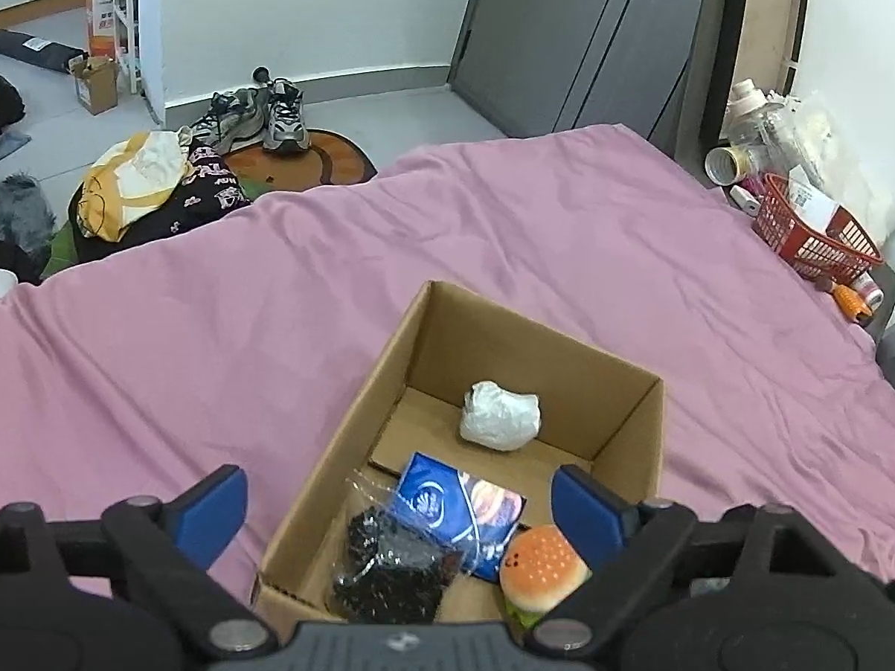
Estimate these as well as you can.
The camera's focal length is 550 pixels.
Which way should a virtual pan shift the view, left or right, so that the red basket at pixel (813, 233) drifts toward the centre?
Right.
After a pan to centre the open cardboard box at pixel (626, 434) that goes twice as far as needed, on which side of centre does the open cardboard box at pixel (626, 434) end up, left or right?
Left.
